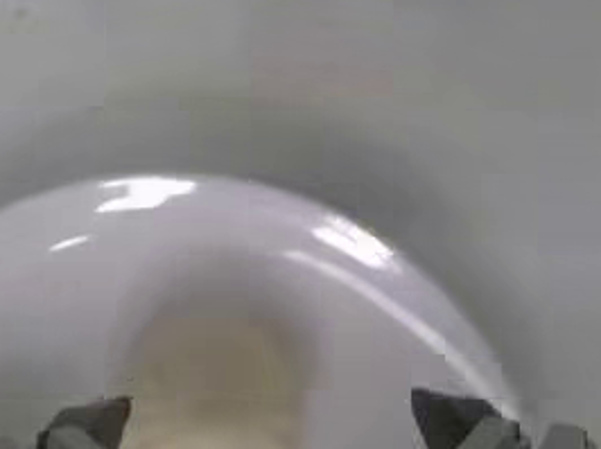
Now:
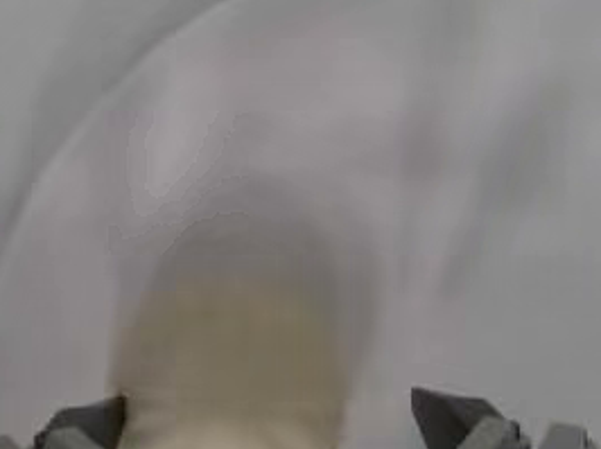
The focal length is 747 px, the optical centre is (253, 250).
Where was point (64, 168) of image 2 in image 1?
out of view
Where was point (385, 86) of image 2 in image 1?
[89, 295]
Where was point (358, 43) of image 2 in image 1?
[63, 265]
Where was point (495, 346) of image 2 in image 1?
out of view
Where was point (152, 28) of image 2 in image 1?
out of view
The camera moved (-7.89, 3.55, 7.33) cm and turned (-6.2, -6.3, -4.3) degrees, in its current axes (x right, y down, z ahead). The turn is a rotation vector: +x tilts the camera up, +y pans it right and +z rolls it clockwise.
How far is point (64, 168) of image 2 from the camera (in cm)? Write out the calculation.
Same point in image 1: out of view, so can't triangulate
Estimated depth ≈ 23.6 cm
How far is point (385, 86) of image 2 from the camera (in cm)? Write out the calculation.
Same point in image 1: (89, 295)
Lens distortion: small
With the camera's turn undone = (89, 295) rotated by (6.2, 6.3, 4.3) degrees = (174, 205)
Disparity in x = 174 - 385 = -211 px
Pixels from centre = 174 - 253 = -79 px
Depth = (focal length · move right - pixels from centre · move ahead) / disparity = (747 · (-7.89) - (-79) · 7.33) / (-211) = (-5893.83 - (-579.07)) / (-211) = -5314.76 / (-211) = 25.2 cm
